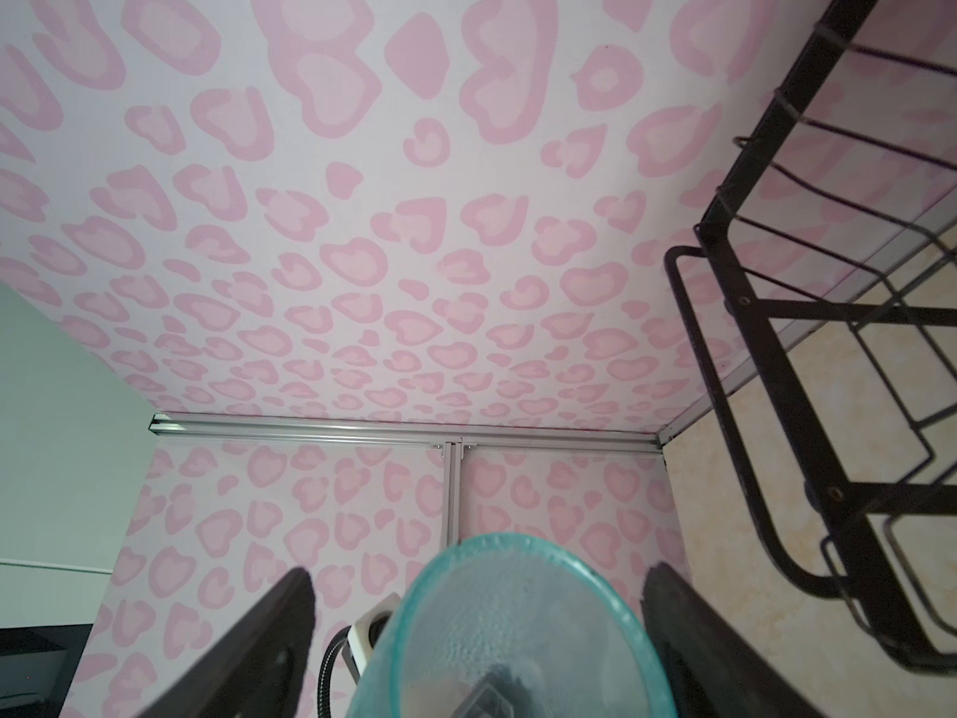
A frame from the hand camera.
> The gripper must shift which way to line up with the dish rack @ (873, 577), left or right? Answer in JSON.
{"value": "right"}
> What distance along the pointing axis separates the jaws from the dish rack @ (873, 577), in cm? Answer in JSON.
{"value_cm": 2.9}
